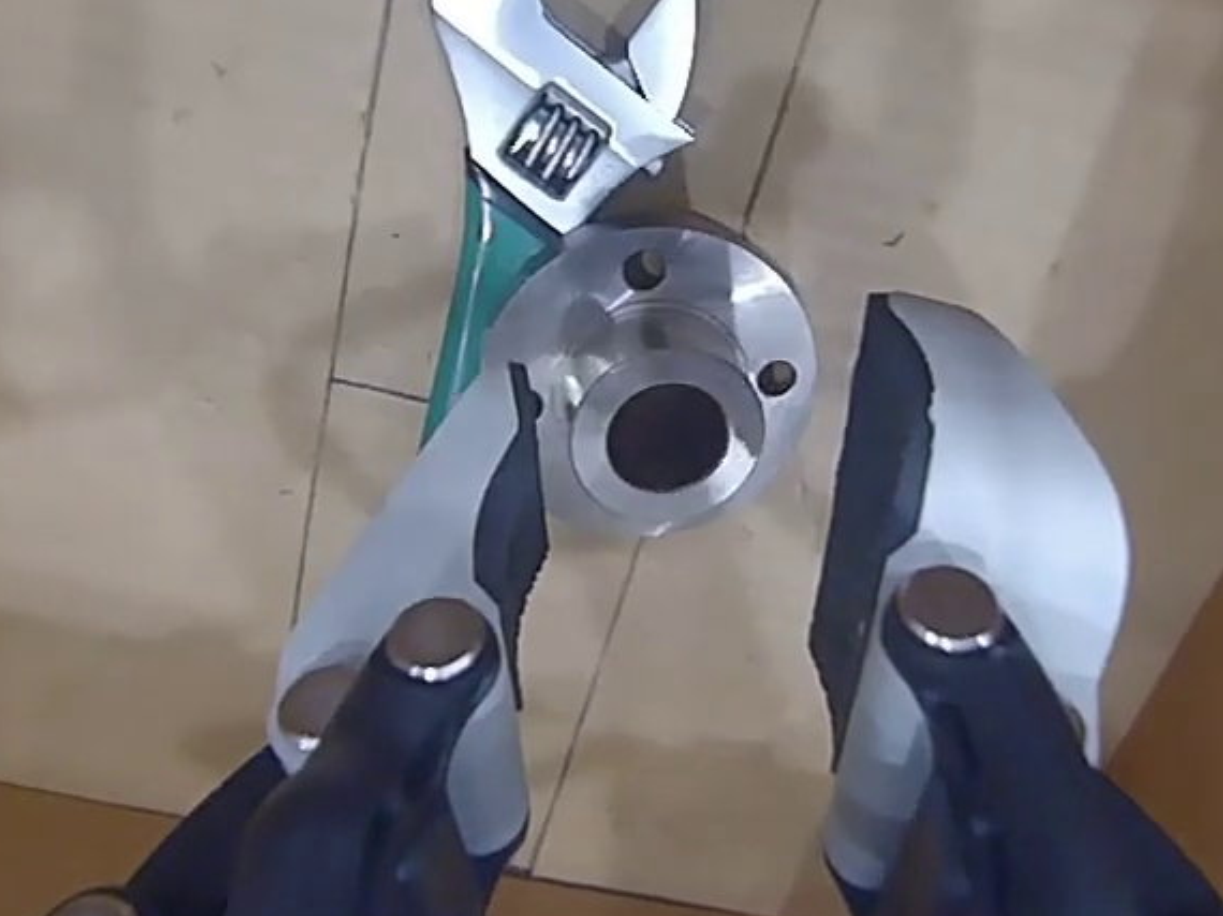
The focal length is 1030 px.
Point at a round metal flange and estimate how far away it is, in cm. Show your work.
Position in the image: (670, 359)
Opposite edges: (602, 226), (718, 513)
Size in the image = √((718 − 602)² + (513 − 226)²) = 310 px
True size ≈ 4.8 cm
Distance from the camera = focal length × true size / size in the image = 1030 × 4.8 / 310 = 15.9 cm
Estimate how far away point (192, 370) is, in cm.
17.8
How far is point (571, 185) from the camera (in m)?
0.162
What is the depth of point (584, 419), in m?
0.154
